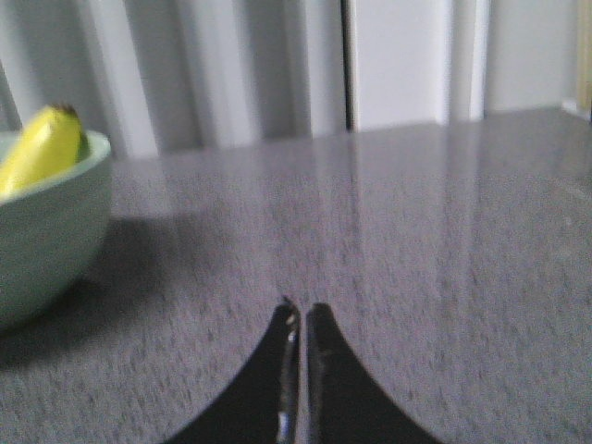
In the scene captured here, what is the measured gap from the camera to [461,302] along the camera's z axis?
25.4cm

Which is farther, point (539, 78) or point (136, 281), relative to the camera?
point (539, 78)

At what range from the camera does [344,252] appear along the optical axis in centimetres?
32.0

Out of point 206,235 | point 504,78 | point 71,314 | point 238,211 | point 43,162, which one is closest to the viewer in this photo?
point 71,314

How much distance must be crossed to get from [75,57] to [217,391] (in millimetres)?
534

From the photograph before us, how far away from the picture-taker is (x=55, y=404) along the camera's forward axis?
8.41 inches

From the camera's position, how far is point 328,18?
1.893 feet

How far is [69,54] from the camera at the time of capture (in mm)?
587

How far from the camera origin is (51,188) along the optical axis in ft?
0.729

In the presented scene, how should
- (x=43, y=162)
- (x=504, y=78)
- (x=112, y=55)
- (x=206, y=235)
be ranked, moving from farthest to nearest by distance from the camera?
1. (x=504, y=78)
2. (x=112, y=55)
3. (x=206, y=235)
4. (x=43, y=162)

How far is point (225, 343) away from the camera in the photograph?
0.242 meters

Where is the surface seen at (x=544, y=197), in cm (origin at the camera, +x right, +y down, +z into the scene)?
(19.8, -1.2, 36.9)

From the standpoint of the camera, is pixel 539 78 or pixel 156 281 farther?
pixel 539 78

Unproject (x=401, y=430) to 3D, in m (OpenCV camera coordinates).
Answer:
(0.015, 0.031, 0.065)

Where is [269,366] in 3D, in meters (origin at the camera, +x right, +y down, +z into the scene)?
(-0.006, 0.029, 0.084)

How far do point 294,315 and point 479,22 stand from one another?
59.4cm

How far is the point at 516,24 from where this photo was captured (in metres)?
0.604

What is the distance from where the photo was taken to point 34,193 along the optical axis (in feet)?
0.707

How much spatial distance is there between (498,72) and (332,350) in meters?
0.638

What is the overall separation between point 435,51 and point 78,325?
0.534 metres

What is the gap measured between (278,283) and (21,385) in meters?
0.146

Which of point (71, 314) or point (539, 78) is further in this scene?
point (539, 78)

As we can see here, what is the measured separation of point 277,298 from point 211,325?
1.66 inches
